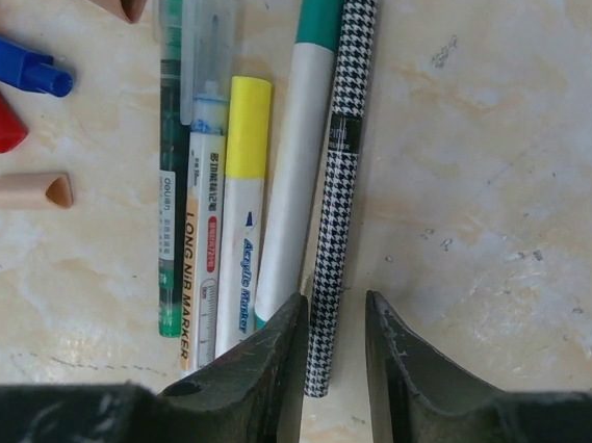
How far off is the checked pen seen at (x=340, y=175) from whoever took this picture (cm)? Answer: about 13.7 cm
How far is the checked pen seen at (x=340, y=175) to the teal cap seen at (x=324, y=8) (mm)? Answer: about 47 mm
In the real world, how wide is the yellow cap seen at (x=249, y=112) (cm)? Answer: about 1.3 cm
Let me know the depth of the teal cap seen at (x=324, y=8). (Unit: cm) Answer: about 12.7 cm
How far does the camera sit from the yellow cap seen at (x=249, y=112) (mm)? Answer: about 137 mm
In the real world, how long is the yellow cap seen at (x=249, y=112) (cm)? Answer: about 3.0 cm
